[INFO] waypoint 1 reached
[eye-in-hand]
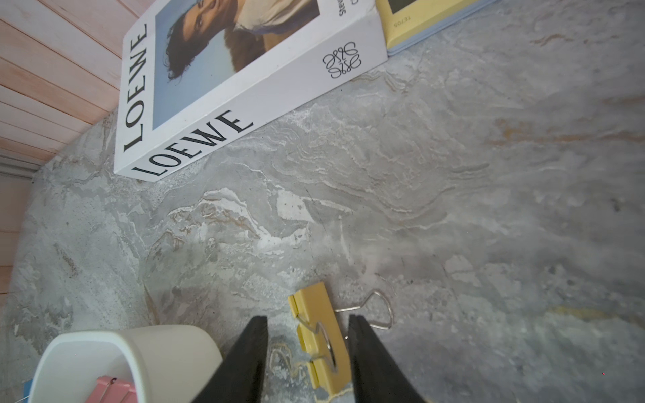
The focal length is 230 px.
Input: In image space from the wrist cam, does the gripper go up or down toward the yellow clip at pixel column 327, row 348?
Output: Down.
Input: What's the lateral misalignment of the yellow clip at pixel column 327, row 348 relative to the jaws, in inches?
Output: 0.4 inches to the right.
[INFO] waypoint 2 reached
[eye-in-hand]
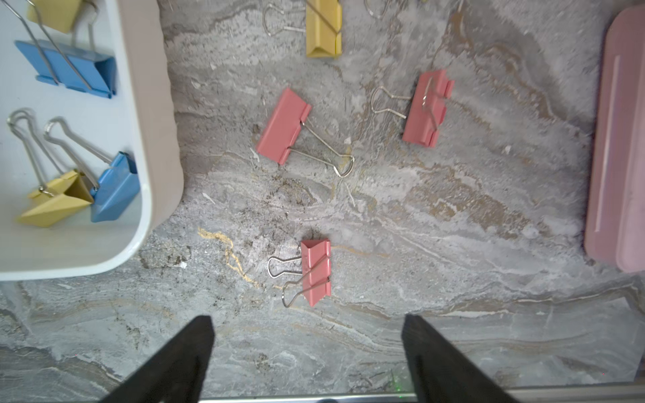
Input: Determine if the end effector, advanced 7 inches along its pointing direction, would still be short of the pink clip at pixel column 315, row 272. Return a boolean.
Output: False
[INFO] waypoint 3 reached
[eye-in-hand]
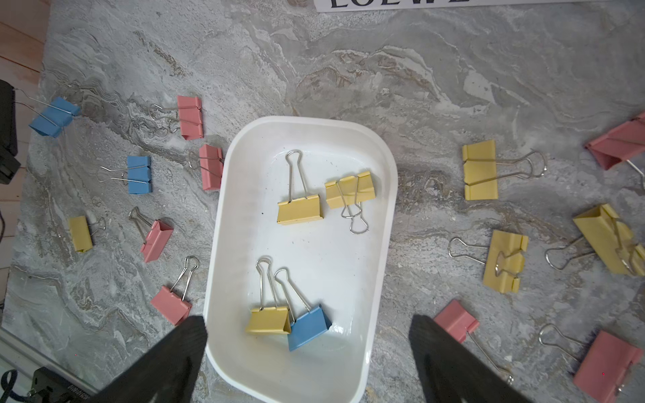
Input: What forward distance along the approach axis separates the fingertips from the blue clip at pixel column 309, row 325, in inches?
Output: 4.0 inches.
